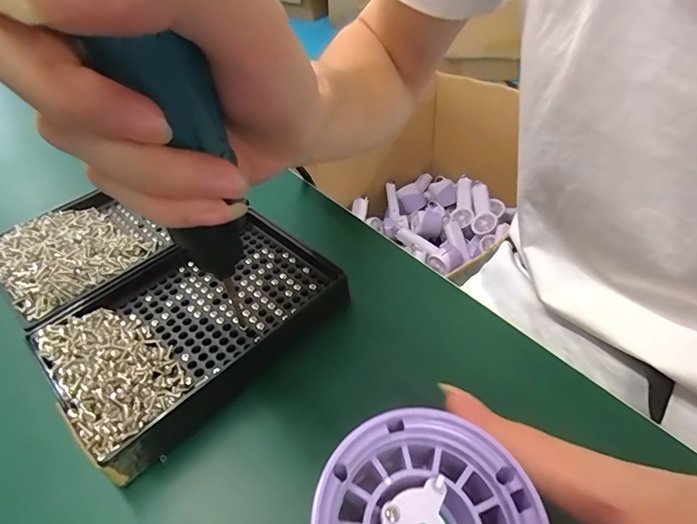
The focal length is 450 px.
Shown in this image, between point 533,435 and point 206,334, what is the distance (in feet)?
0.503

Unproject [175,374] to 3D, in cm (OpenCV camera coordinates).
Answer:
(-7.9, 5.1, 20.5)

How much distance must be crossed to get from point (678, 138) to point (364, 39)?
8.73 inches

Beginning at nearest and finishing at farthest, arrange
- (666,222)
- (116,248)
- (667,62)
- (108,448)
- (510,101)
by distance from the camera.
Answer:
(108,448)
(667,62)
(666,222)
(116,248)
(510,101)

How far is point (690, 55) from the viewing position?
0.192 metres

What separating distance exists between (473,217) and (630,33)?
948mm

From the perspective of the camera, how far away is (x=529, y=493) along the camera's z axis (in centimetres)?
12.5

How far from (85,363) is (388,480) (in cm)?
14.3

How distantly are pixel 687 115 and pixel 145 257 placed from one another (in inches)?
11.21

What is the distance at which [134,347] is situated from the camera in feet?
0.688

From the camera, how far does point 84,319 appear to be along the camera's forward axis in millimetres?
222

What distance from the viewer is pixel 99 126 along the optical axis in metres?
0.112

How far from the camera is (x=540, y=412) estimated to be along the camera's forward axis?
9.13 inches

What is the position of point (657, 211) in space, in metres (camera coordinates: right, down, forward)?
(0.157, -0.026, 0.227)

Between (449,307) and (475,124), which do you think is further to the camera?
(475,124)

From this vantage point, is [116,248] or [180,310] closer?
[180,310]

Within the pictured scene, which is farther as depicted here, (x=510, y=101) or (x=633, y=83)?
(x=510, y=101)

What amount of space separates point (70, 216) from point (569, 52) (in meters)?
0.298

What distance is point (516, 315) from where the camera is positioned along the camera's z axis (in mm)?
336

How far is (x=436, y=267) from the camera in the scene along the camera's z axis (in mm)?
1031

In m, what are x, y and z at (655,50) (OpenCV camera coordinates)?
(0.136, -0.094, 0.199)

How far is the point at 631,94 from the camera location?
0.694 ft

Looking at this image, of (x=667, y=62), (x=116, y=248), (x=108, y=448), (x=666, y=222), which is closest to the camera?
(x=108, y=448)
